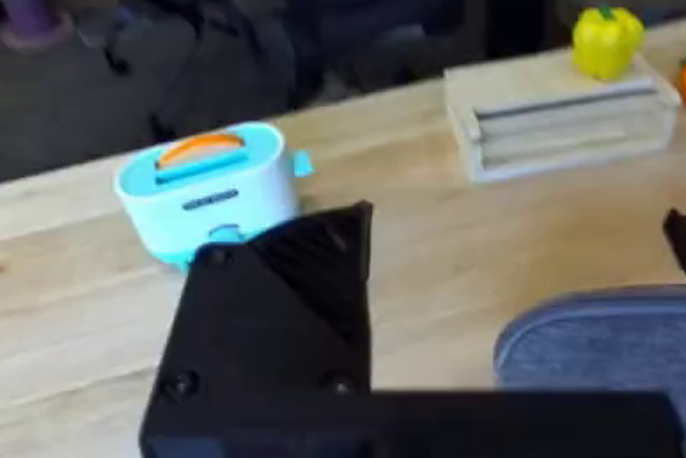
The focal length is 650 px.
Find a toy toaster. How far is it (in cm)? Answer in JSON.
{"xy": [204, 189], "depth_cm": 50.8}
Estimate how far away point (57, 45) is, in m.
2.366
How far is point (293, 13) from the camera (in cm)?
149.4
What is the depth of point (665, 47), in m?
0.656
